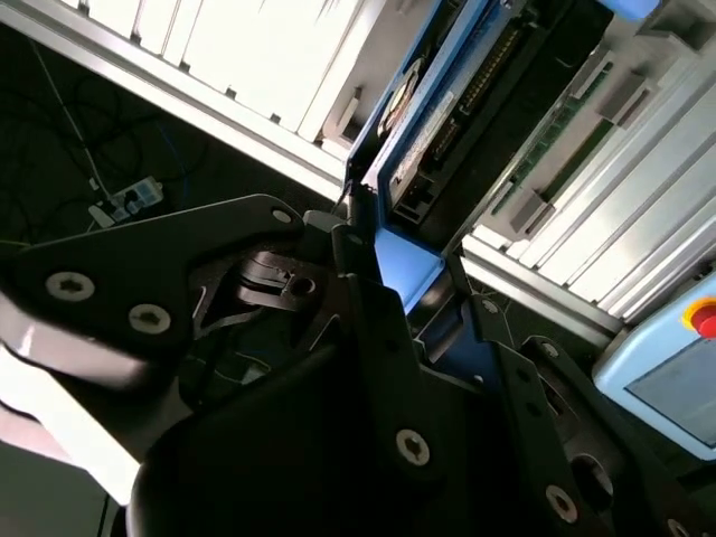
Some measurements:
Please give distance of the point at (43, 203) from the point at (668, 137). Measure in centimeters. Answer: 148.8 cm.
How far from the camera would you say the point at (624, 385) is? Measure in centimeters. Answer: 45.3 cm.
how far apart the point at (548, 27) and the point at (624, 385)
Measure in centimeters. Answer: 45.2 cm.
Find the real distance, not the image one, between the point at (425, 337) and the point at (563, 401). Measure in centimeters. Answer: 4.0 cm.
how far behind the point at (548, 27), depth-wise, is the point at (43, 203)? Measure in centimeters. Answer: 116.7 cm.
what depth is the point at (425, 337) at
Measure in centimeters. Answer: 13.1 cm.
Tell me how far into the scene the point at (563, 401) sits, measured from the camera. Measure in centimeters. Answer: 10.8 cm.
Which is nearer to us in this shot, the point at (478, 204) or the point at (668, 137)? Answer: The point at (478, 204).
